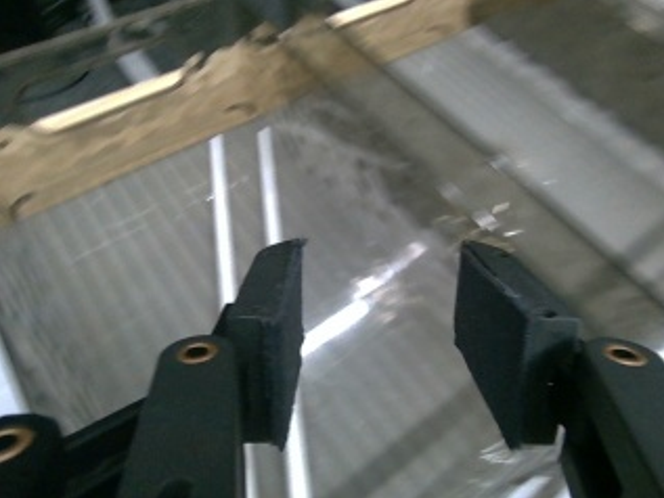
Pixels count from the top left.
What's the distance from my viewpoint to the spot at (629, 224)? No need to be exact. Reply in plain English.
Maybe 265 millimeters.

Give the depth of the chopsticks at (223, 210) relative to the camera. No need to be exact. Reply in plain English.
255 millimeters from the camera.

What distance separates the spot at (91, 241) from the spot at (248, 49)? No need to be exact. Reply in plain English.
Straight line: 136 millimeters.

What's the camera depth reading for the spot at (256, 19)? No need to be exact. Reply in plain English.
Its depth is about 239 millimeters.

